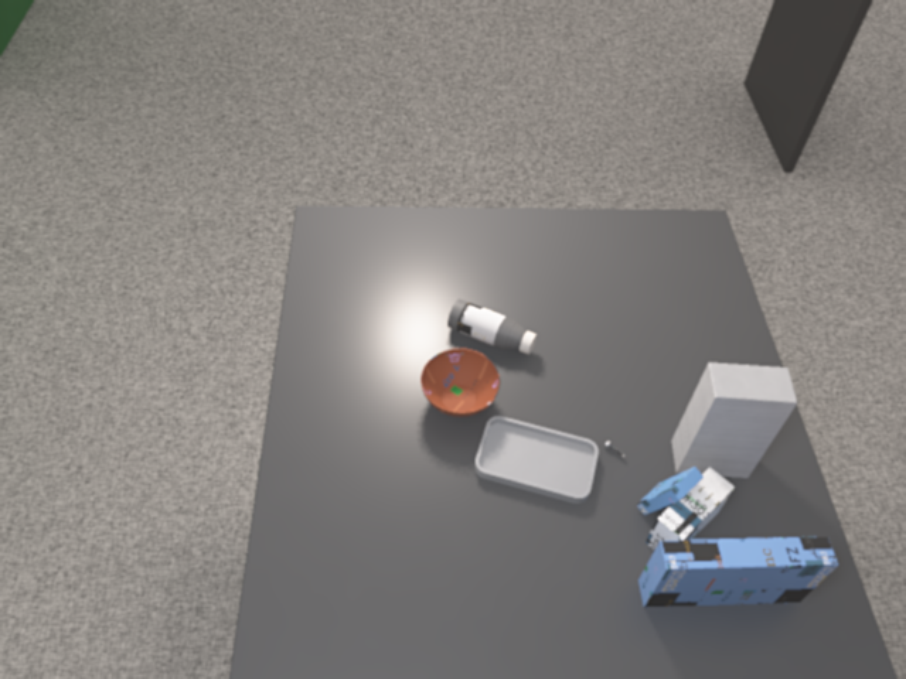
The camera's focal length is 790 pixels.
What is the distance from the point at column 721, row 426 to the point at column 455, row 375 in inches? 14
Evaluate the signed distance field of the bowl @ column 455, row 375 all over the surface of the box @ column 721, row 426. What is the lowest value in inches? 9
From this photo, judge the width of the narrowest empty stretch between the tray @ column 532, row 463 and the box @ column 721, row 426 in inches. 4
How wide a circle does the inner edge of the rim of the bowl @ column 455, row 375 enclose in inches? 4
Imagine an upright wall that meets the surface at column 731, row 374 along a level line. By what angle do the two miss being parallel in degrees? 90
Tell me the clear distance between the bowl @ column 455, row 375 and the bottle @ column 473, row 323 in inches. 2
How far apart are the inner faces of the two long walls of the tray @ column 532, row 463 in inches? 3
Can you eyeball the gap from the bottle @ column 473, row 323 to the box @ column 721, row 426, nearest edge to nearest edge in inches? 9
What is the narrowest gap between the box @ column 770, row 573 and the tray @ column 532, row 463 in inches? 4
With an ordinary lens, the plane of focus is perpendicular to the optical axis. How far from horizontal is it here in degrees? 39
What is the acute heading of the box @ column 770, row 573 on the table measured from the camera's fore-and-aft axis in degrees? 85
